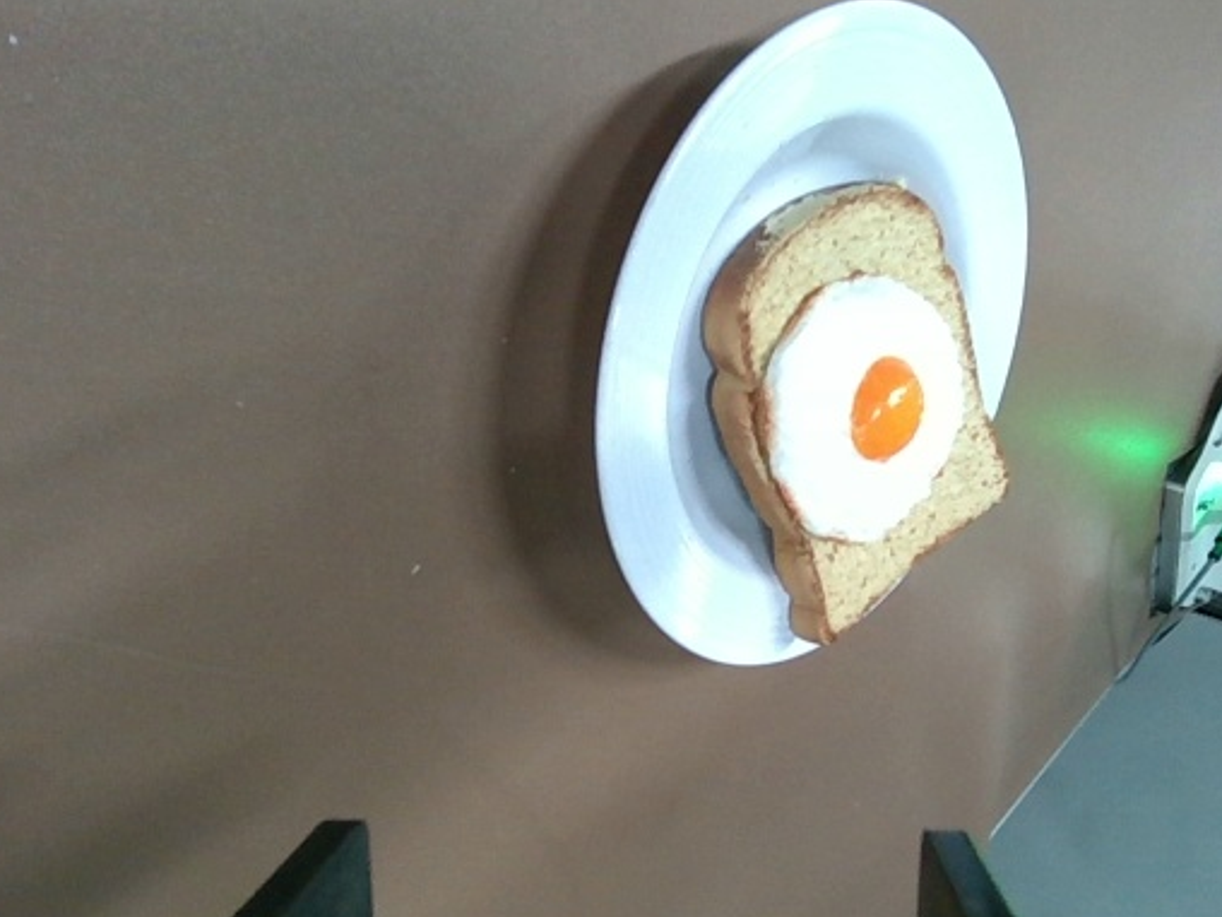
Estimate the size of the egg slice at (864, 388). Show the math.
Actual span ≈ 8.9 cm
Edge pixels: (864, 277), (864, 540)
Span in the image = 540 - 277 = 263 px
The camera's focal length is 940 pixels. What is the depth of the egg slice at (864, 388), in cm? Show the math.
Depth = focal length × actual span / span in the image = 940 × 8.9 / 263 = 31.8 cm
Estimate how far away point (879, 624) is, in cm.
46.1
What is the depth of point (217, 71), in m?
0.187
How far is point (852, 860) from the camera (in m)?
0.531
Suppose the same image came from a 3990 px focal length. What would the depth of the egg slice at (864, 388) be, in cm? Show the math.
Depth = focal length × actual span / span in the image = 3990 × 8.9 / 263 = 135.0 cm
